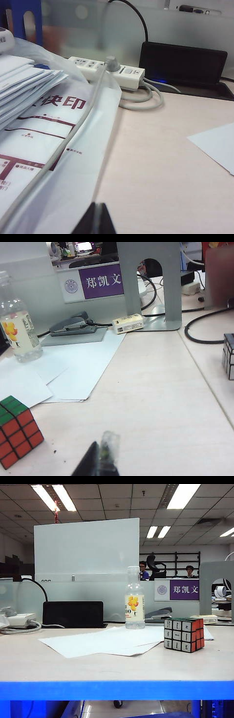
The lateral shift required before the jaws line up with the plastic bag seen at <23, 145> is 12.2 cm to the left.
